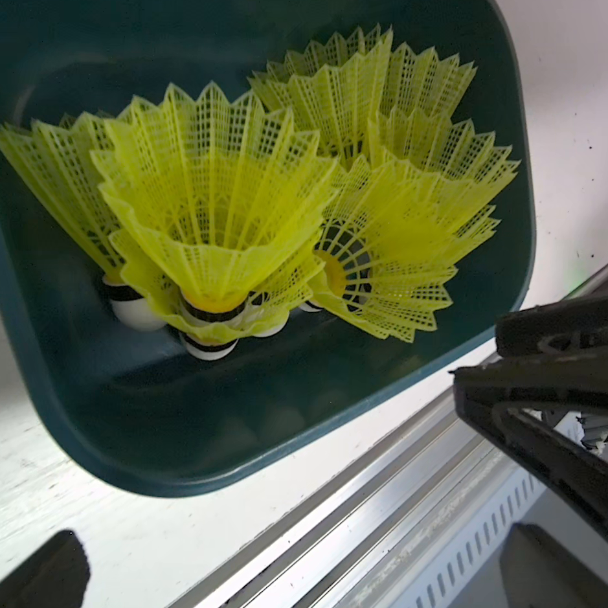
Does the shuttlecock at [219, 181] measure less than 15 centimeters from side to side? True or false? True.
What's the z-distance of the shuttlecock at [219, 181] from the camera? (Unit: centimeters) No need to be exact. 15 centimeters.
